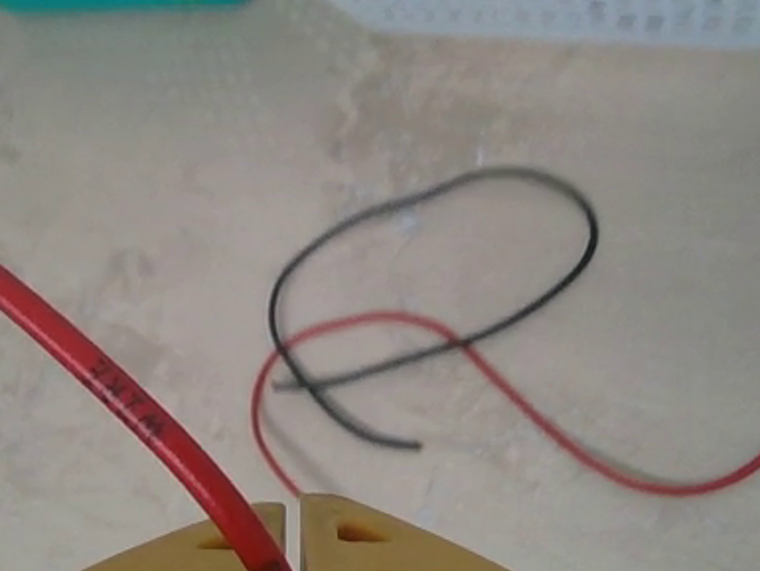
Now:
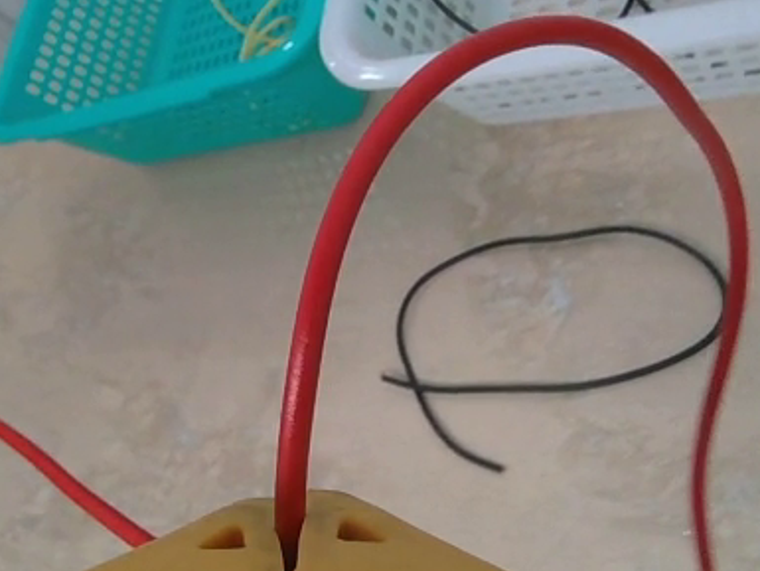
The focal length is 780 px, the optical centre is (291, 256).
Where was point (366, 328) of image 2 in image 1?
[219, 221]
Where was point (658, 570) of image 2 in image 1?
[448, 482]
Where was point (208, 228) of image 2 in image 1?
[75, 93]
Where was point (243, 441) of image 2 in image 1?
[81, 317]
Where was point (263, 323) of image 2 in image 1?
[118, 200]
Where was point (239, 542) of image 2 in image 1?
on the gripper
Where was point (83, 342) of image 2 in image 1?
out of view
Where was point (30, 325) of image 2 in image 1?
out of view
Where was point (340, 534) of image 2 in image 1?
on the gripper
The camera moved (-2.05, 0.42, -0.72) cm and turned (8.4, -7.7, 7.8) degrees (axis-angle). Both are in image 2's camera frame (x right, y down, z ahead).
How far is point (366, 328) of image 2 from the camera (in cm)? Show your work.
In image 1: (219, 221)
Lens distortion: small
With the camera's turn undone = (219, 221) rotated by (-8.4, 7.7, -7.8) degrees = (328, 338)
Parallax in x = 328 − 366 = -38 px
Pixels from centre = 328 − 291 = 37 px
Depth = (focal length × move right − pixels from centre × move ahead) ÷ parallax = (780 × (-2.05) − 37 × (-0.72)) ÷ (-38) = (-1599 − (-26.64)) ÷ (-38) = -1572.36 ÷ (-38) = 41.4 cm
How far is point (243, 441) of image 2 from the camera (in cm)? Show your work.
In image 1: (81, 317)
Lens distortion: small
With the camera's turn undone = (81, 317) rotated by (-8.4, 7.7, -7.8) degrees = (204, 452)
Parallax in x = 204 − 243 = -39 px
Pixels from centre = 204 − 291 = -87 px
Depth = (focal length × move right − pixels from centre × move ahead) ÷ parallax = (780 × (-2.05) − (-87) × (-0.72)) ÷ (-39) = (-1599 − 62.64) ÷ (-39) = -1661.64 ÷ (-39) = 42.6 cm
